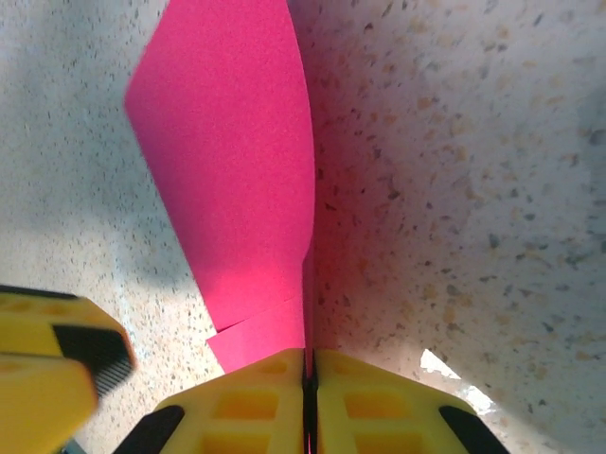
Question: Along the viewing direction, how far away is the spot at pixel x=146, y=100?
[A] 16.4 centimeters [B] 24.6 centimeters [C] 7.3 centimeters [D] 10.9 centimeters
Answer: [A] 16.4 centimeters

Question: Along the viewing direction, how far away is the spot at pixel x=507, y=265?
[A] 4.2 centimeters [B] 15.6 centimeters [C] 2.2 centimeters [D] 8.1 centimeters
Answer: [D] 8.1 centimeters

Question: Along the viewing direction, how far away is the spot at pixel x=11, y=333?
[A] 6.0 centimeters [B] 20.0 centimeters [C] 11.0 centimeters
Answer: [C] 11.0 centimeters

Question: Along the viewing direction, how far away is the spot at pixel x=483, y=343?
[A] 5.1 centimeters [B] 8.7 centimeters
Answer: [B] 8.7 centimeters

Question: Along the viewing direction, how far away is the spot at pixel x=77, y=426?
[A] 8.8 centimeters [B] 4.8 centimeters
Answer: [A] 8.8 centimeters

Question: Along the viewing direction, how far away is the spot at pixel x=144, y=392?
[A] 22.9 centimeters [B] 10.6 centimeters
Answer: [A] 22.9 centimeters

